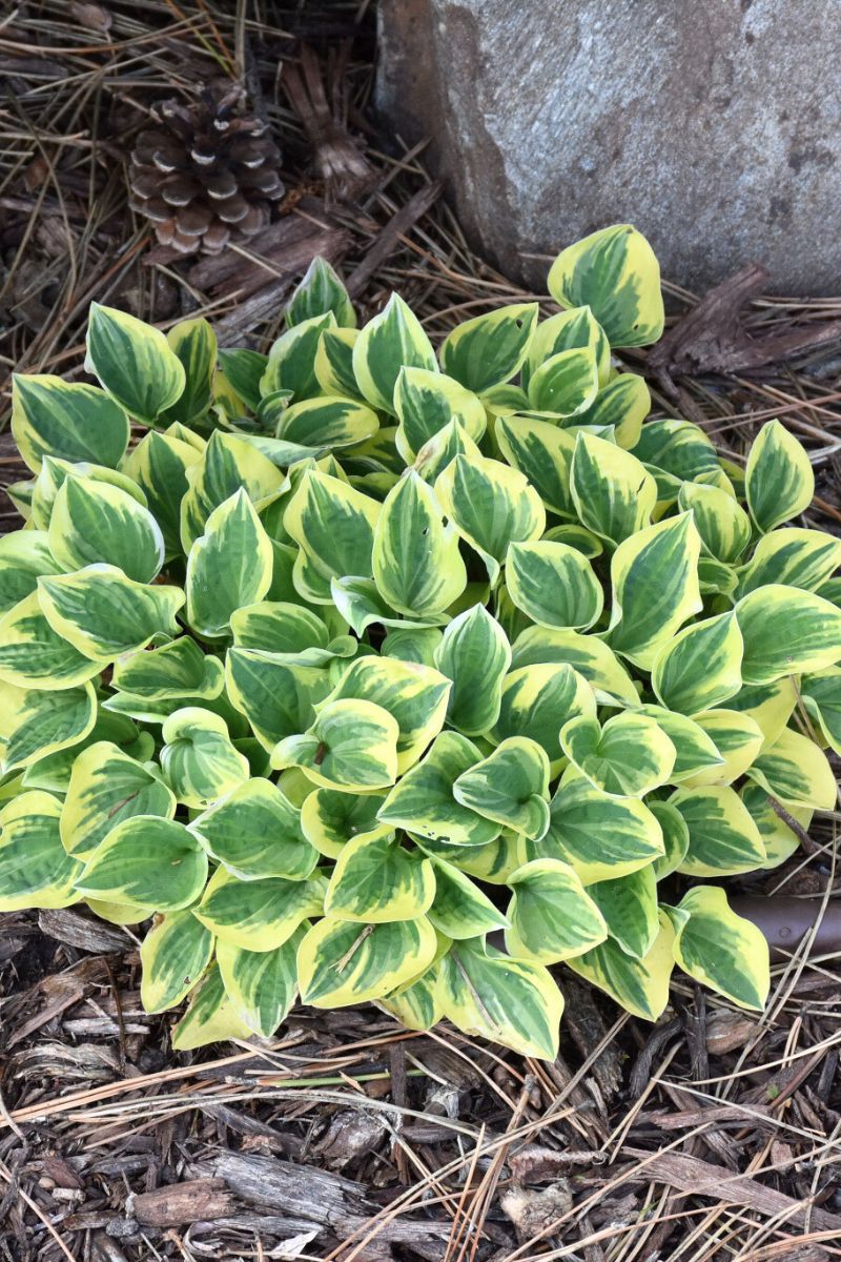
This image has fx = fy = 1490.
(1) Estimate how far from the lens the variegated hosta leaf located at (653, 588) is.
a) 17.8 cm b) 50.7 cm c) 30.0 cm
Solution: b
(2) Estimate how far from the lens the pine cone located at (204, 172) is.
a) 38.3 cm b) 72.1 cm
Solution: b
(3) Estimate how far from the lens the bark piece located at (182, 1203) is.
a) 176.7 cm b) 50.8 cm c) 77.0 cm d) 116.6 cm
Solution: b
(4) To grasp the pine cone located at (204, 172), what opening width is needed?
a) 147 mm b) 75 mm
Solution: b
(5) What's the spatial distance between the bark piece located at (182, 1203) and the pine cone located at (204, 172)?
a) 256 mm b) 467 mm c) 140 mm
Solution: b
